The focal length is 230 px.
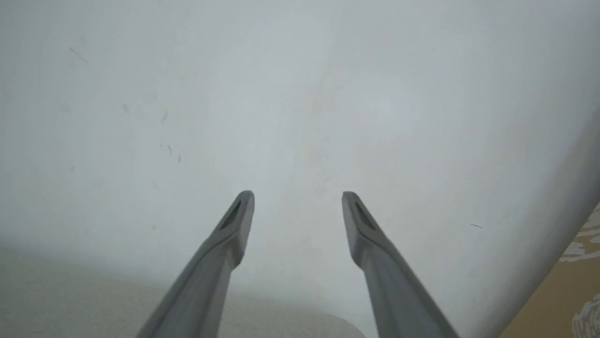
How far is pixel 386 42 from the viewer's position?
1.245 feet

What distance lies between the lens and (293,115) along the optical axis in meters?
0.401

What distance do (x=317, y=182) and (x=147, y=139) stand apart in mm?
307

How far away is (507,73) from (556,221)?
38.5 centimetres

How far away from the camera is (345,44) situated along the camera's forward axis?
0.376 metres

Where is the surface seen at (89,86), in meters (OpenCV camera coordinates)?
(-0.337, -0.130, 0.363)

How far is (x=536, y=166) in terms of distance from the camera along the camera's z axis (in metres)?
0.460

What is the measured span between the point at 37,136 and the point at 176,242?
29.9 centimetres

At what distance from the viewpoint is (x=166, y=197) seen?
425mm

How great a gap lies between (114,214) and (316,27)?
489 millimetres

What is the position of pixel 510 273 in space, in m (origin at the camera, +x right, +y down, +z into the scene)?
(0.523, 0.261, 0.546)

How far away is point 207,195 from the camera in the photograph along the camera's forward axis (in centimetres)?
43.1

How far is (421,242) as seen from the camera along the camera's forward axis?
49.6cm

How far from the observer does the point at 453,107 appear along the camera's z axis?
0.415m

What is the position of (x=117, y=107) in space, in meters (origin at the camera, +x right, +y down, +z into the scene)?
(-0.298, -0.098, 0.376)

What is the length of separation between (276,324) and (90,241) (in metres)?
0.391

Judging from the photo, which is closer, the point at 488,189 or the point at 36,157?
the point at 36,157

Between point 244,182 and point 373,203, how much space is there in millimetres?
254

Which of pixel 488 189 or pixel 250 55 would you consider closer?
pixel 250 55

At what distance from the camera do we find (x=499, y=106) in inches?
16.49

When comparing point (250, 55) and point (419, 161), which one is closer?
point (250, 55)
